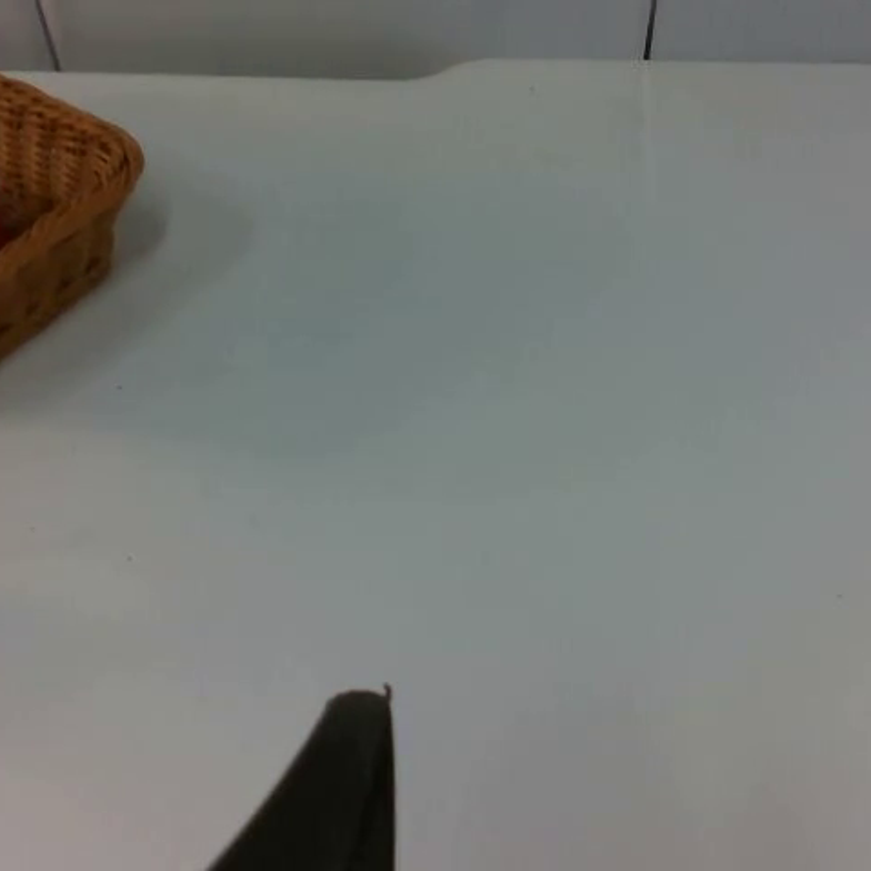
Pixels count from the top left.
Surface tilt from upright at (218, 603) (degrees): 90°
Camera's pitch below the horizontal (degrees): 48°
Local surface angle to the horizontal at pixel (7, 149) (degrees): 72°
